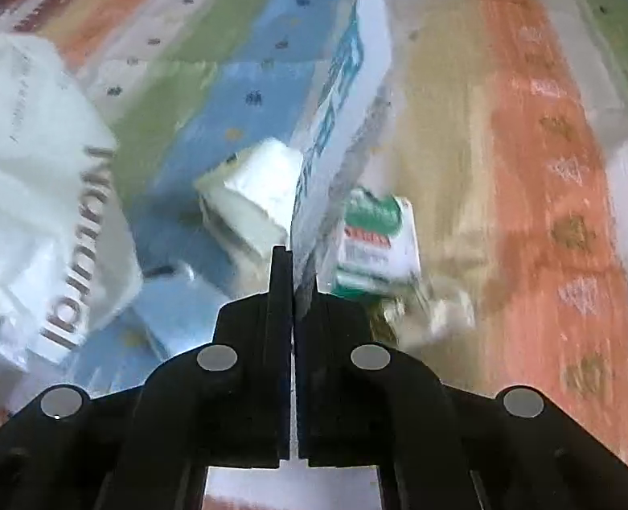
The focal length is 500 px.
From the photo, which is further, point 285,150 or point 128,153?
point 128,153

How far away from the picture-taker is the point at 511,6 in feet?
2.04

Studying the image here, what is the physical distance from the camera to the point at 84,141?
172 mm

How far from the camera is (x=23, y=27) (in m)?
0.71

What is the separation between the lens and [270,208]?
362mm

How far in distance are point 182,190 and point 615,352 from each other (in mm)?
397

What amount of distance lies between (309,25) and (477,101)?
10.26 inches

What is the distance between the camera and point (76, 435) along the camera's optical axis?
66mm

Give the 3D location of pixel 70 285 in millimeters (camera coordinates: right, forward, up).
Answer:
(-98, 184, -16)

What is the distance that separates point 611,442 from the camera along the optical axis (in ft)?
0.93

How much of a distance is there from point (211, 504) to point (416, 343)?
0.569 feet

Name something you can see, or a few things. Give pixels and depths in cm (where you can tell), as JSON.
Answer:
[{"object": "flat blue-and-white mask packet", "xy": [349, 82]}, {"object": "green-and-white box", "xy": [377, 236], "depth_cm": 36.6}, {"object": "white tissue pack", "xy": [253, 195], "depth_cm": 36.1}]

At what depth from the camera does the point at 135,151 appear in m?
0.48

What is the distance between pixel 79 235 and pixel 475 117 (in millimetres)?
413

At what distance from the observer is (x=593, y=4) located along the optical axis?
0.62 metres

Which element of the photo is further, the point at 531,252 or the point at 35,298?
the point at 531,252

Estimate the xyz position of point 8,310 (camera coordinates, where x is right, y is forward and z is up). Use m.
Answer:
(-0.119, 0.169, -0.028)

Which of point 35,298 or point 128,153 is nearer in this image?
point 35,298
